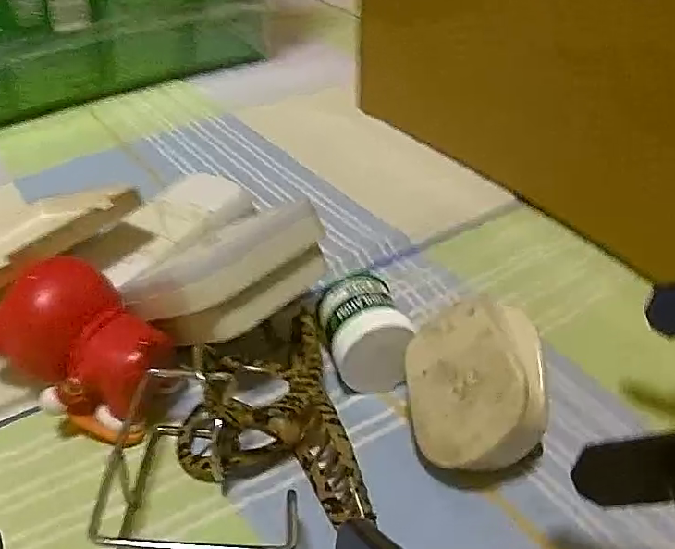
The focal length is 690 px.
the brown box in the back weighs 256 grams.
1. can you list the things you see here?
there's a red rounded toy, some off-white blocky objects, a small white bottle with a green label, a leopard-print claw clip, a metal wire frame, a beige rounded block, a green container and a brown box on a checked cloth.
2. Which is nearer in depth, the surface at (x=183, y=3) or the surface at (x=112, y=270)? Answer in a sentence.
Depth-wise, of the surface at (x=183, y=3) and the surface at (x=112, y=270), the nearer is the surface at (x=112, y=270).
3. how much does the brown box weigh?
256 grams
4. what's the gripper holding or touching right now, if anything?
it doesn't look like the gripper is holding anything.
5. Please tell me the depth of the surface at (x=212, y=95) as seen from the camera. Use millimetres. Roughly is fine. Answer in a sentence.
By my estimate, the surface at (x=212, y=95) is 456 millimeters from the camera.
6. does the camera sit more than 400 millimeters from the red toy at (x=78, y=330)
no
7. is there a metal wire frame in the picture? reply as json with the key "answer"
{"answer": "yes"}
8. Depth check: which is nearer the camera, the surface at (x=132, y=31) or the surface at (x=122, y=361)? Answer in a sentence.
Between the surface at (x=122, y=361) and the surface at (x=132, y=31), the nearer to the camera turns out to be the surface at (x=122, y=361).
